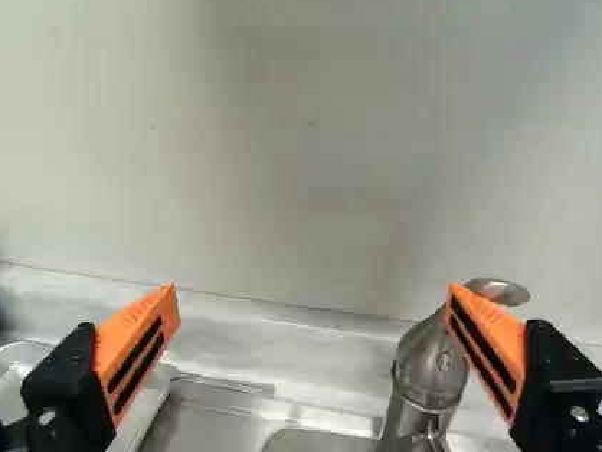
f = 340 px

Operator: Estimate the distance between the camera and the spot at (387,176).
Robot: 26.0 cm
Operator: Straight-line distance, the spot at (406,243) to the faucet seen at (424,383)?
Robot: 11.6 cm
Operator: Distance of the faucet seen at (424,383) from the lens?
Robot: 21.2 cm
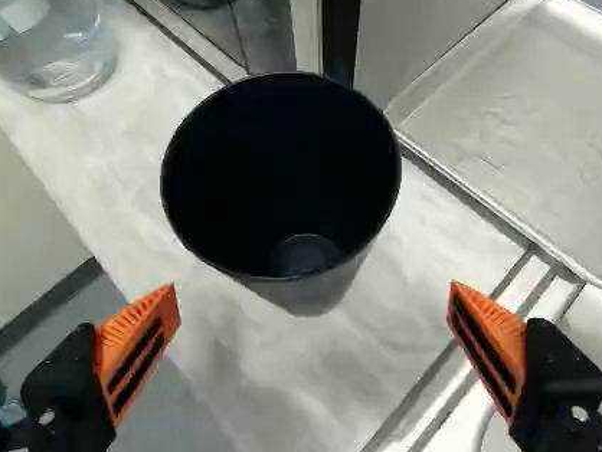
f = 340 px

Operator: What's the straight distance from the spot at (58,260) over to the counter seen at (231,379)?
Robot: 109.6 cm
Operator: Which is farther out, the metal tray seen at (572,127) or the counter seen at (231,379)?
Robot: the metal tray
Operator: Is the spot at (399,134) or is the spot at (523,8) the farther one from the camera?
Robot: the spot at (523,8)
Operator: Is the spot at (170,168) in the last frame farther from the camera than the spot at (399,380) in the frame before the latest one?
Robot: no
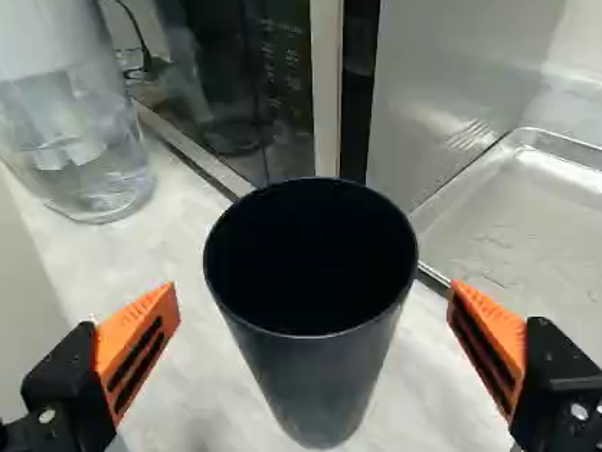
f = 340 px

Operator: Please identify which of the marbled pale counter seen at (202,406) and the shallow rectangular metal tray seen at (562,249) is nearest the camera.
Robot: the marbled pale counter
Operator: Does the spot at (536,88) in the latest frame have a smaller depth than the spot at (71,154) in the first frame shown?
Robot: no
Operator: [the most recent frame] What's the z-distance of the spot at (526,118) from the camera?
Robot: 46.2 cm
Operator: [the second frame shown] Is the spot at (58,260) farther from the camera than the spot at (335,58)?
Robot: yes
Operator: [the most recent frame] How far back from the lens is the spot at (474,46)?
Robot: 25.8 cm
